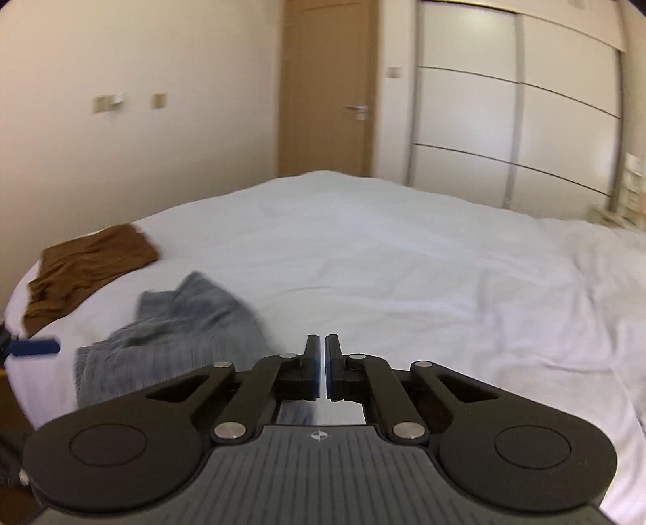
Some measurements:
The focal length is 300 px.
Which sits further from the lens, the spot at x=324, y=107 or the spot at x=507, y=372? spot at x=324, y=107
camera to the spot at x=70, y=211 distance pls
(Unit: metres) 1.21
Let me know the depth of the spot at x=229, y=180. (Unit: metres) 2.32
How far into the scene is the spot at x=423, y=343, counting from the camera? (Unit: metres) 0.39
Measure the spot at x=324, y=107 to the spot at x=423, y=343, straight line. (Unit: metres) 2.50
